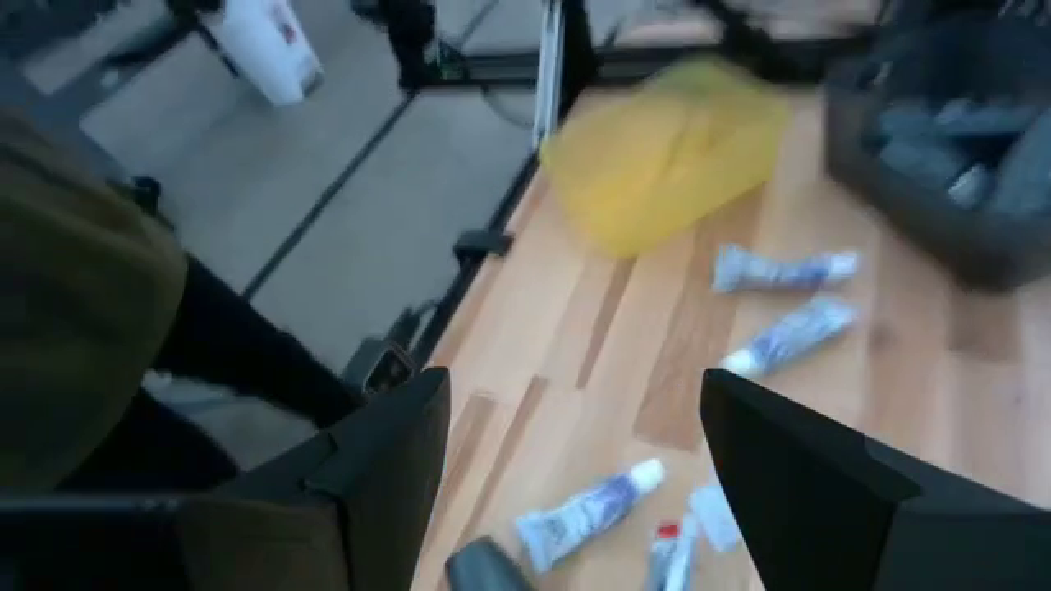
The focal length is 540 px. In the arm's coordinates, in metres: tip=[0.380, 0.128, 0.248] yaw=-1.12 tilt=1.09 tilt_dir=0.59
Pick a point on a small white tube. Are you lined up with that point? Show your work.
Small white tube: pixel (555, 531)
Going straight down, the gripper lands: below the picture
Offset right in the picture: about -0.059 m
Offset up in the picture: about 0.050 m
Picture right, in the arm's axes = (cos(yaw), sin(yaw)) = (cos(-1.12), sin(-1.12)) = (0.436, -0.900)
Picture up, in the arm's axes = (-sin(yaw), cos(yaw)) = (0.900, 0.436)
Move = offset right * picture right + offset up * picture up = -0.059 * (0.436, -0.900) + 0.050 * (0.900, 0.436) = (0.019, 0.075) m
Target = tip + move = (0.380, 0.128) + (0.019, 0.075) = (0.399, 0.203) m
Length of the move = sqrt(0.019^2 + 0.075^2) = 0.077 m
Lined up (within 0.02 m)? 0.077 >= 0.02, so no
